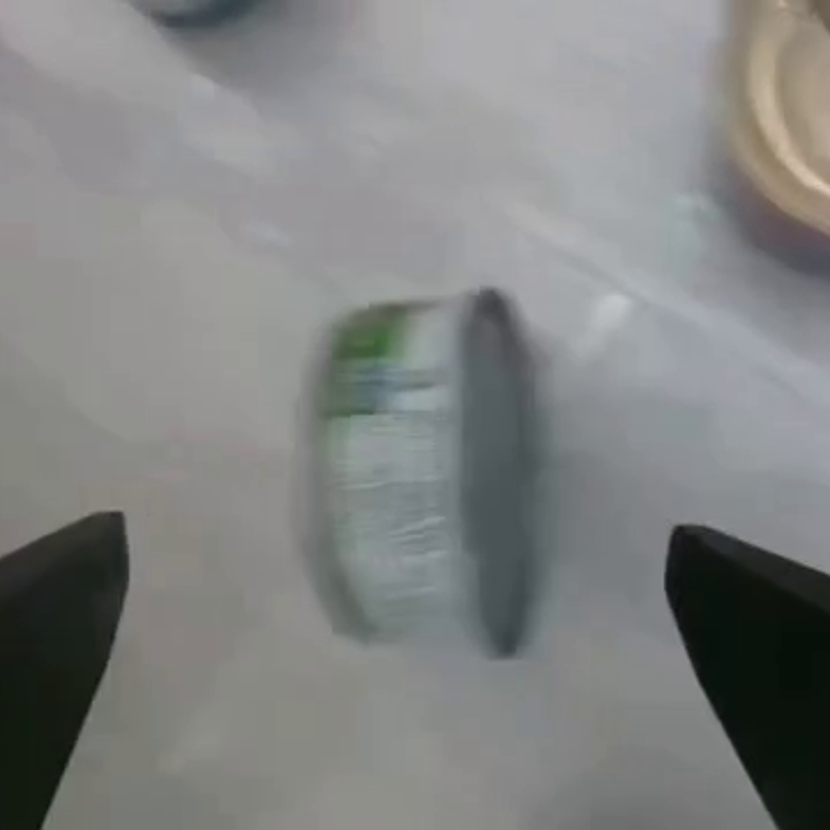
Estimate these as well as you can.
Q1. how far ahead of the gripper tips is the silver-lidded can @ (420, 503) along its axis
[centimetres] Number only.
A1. 3.4

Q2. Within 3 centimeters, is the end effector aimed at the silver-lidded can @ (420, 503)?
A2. yes

